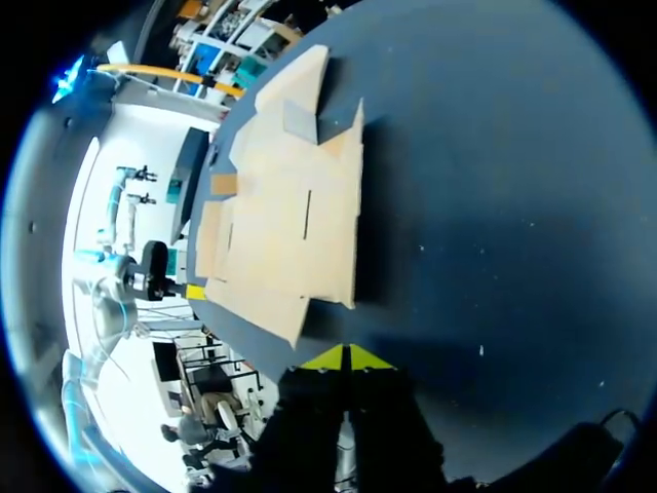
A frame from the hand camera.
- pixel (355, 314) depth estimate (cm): 14.1
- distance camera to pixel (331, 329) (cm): 15.5
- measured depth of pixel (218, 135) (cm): 58.7
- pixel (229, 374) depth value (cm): 222.3
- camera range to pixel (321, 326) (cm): 16.1
